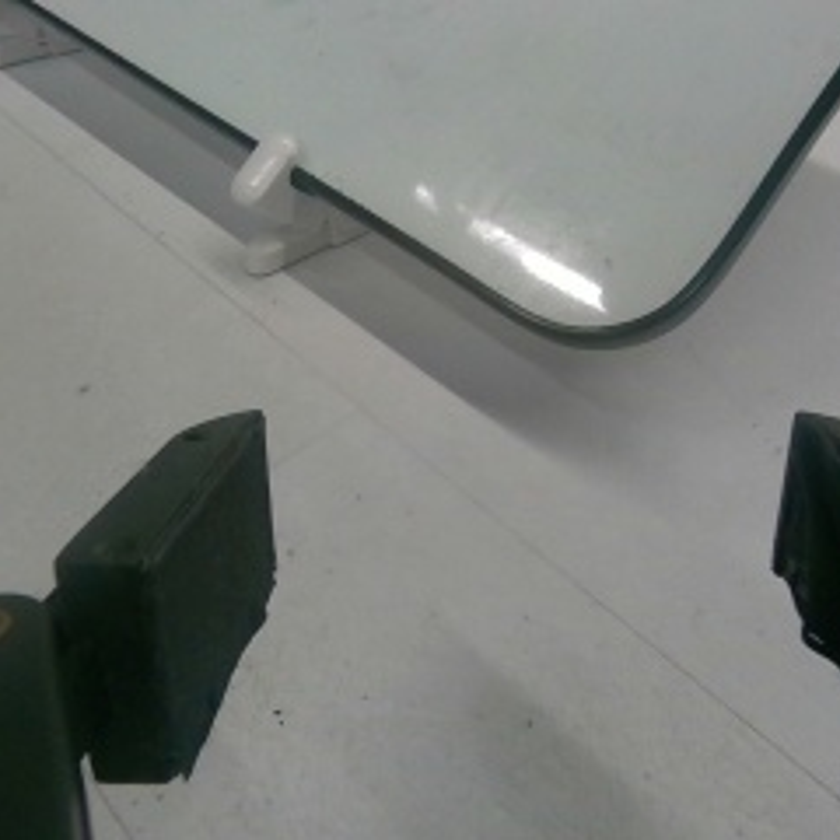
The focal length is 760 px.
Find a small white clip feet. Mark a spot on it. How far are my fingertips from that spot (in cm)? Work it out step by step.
Where the fingertips would meet: pixel (517, 463), depth ≈ 11.2 cm
Small white clip feet: pixel (316, 229), depth ≈ 22.7 cm
Forward = object depth - fingertip depth = 22.7 - 11.2 = 11.5 cm
Right of the fingertips ≈ -5.1 cm
Down from the fingertips ≈ -6.3 cm
Total distance = sqrt(forward^2 + right^2 + down^2) = sqrt(11.5^2 + (-5.1)^2 + (-6.3)^2) = 14.1 cm
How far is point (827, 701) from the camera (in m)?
0.15
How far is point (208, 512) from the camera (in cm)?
7.8
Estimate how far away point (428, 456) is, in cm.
18.6
